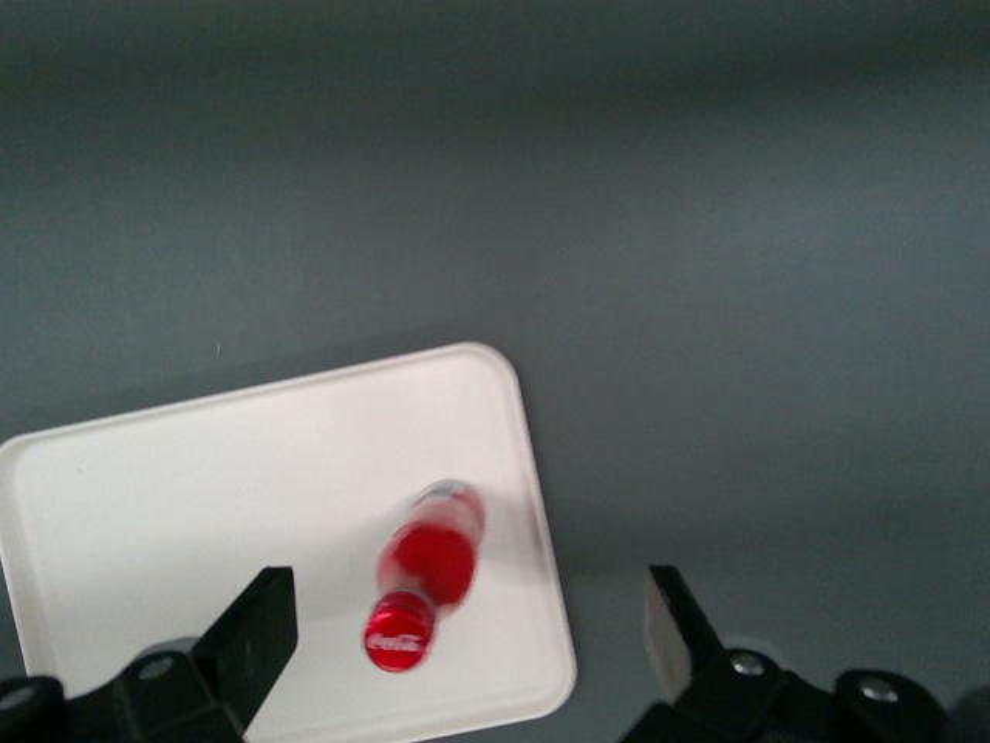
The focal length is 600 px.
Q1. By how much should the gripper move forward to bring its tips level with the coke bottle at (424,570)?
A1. Estimated 4.2 inches.

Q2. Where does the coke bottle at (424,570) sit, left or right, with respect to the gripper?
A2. My answer: left.

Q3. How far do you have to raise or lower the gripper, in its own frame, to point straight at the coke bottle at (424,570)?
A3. Go 1.9 inches down.

